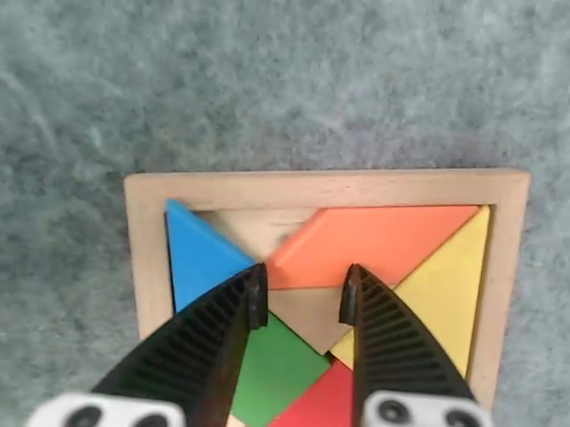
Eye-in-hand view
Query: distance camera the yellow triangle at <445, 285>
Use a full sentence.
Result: As far as I can tell, the yellow triangle at <445, 285> is 13.1 cm from the camera.
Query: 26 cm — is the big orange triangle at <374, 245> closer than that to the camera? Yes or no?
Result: Yes
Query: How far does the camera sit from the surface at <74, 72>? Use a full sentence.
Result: The surface at <74, 72> appears at a camera distance of 10.8 cm.
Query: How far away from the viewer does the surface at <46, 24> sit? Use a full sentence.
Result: From the lens, the surface at <46, 24> is about 10.4 cm away.
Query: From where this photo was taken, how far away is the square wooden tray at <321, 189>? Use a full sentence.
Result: The z-distance from the camera to the square wooden tray at <321, 189> is 11.7 cm.
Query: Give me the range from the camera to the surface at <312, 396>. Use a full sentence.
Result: The range from the camera to the surface at <312, 396> is 13.6 cm.
